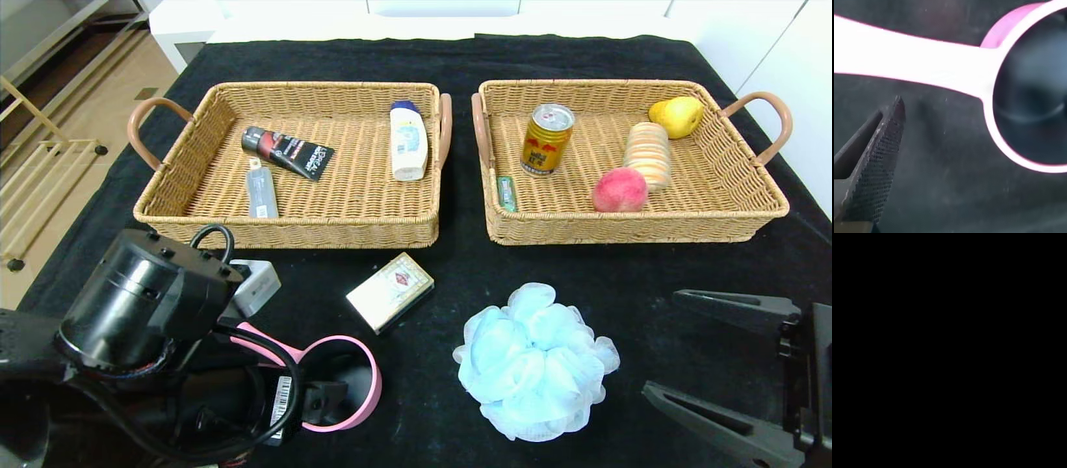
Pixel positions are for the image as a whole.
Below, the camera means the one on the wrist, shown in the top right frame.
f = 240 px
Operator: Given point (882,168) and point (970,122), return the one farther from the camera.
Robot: Point (970,122), it's more distant.
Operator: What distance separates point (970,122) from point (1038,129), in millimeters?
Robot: 47 millimetres or so.
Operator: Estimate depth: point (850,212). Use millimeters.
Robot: I'd estimate 70 millimetres.
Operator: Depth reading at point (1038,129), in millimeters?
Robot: It's 162 millimetres away.
